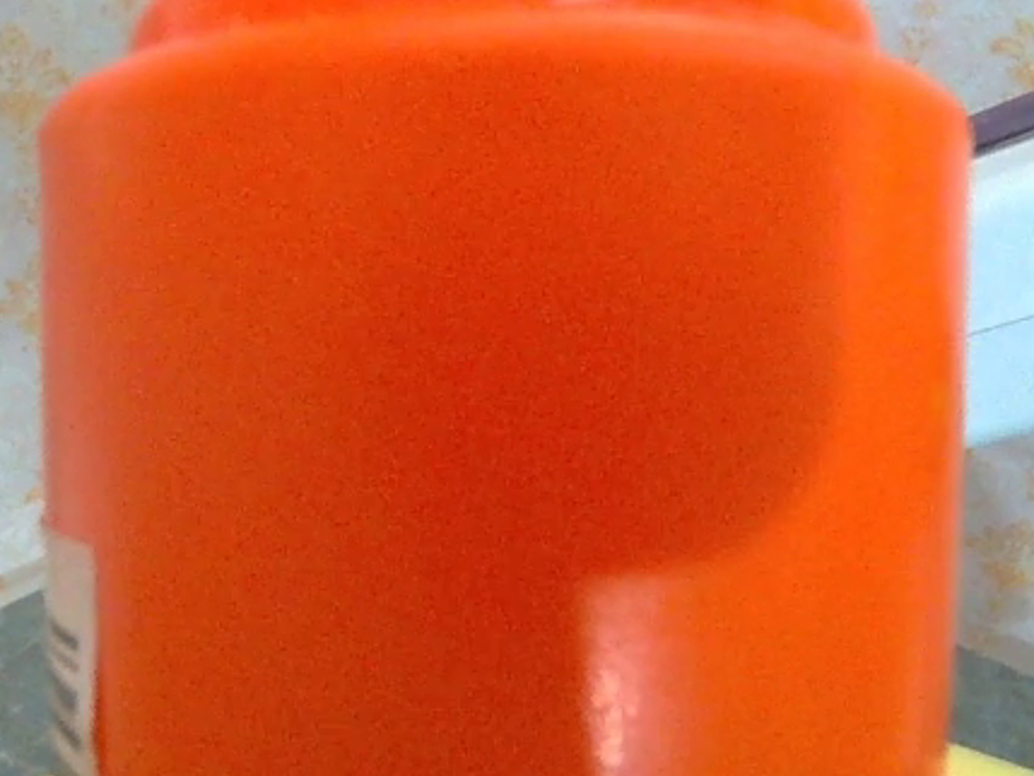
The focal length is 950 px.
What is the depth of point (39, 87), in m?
0.521
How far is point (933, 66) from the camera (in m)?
0.564
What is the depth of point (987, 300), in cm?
17.4
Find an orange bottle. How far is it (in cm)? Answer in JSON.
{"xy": [507, 208], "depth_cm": 4.3}
